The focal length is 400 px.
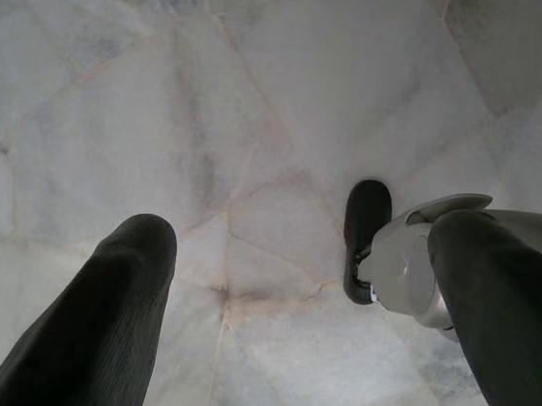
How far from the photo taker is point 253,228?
59.6 centimetres

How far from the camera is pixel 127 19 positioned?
1.931 feet

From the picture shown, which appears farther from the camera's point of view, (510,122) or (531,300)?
(510,122)

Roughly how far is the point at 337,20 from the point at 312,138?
0.169 m

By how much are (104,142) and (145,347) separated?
0.590 metres

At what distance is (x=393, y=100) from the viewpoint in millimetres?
567

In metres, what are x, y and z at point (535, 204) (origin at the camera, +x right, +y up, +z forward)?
(0.383, -0.002, 0.562)

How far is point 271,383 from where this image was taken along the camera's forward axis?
0.608m

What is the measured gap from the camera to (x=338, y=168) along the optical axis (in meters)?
0.579

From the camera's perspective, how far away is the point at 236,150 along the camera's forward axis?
1.937 feet

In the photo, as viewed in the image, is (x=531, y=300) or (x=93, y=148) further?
(x=93, y=148)

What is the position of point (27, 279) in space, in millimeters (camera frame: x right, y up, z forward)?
(-390, -123, 631)

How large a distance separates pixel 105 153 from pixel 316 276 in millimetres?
372

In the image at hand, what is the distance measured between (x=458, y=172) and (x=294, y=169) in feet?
0.776

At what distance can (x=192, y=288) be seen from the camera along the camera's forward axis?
611 millimetres

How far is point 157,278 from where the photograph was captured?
0.081m

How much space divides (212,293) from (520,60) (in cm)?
55.9

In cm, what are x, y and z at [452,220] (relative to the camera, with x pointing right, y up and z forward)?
(4.5, -0.4, 9.7)

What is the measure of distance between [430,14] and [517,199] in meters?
0.292

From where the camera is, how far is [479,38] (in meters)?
0.552
